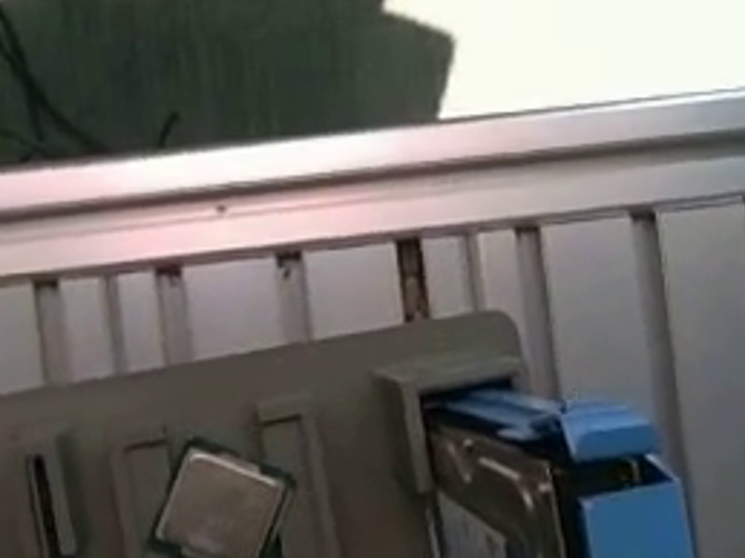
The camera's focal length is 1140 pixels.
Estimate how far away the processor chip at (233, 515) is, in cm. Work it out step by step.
True size ≈ 3.5 cm
Edges: (167, 490), (272, 530)
Apparent size = √((272 - 167)² + (530 - 490)²) = 112 px
Depth = focal length · true size / apparent size = 1140 · 3.5 / 112 = 35.6 cm
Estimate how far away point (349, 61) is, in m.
1.236
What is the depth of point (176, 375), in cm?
36.6
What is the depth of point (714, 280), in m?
0.383
